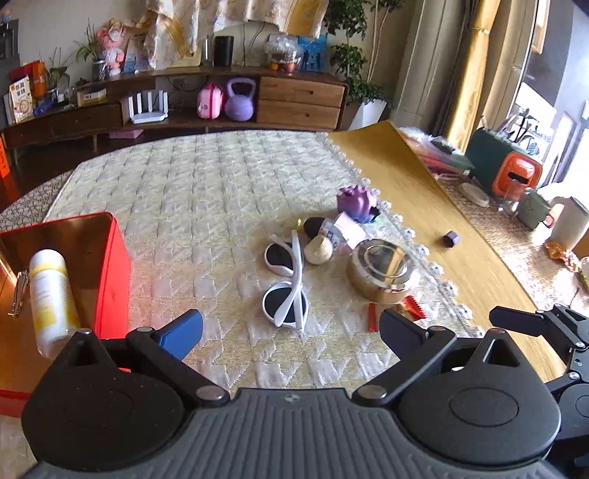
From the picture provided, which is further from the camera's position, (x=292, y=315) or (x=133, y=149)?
(x=133, y=149)

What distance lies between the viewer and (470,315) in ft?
0.873

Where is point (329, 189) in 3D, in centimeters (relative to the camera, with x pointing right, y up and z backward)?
(5.9, 8.8, -42.2)

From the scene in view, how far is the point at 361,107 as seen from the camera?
148.8 cm

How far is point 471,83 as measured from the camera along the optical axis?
1.134m

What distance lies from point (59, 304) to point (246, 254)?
19.7 centimetres

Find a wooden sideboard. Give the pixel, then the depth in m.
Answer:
(302,100), 1.447 m

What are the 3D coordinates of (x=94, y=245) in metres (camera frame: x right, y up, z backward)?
(-0.207, 0.000, -0.236)

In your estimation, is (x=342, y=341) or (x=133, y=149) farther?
(x=133, y=149)

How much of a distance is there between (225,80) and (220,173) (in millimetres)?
1348

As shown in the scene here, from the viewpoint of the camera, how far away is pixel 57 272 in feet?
0.587

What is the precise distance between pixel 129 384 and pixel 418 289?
0.299 meters

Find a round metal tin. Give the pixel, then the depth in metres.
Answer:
[383, 269], 0.272 metres

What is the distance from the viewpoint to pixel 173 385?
61mm

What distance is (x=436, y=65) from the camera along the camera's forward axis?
124.4 centimetres

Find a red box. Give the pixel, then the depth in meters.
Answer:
(110, 265), 0.191 meters

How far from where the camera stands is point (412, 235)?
0.362 m

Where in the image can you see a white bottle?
[50, 295]

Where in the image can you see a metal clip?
(18, 295)

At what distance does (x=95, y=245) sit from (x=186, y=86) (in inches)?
69.79

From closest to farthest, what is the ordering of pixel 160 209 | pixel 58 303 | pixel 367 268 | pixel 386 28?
1. pixel 58 303
2. pixel 367 268
3. pixel 160 209
4. pixel 386 28

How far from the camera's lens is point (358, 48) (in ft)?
4.567

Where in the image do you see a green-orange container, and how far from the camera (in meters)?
[504,170], 0.471 meters
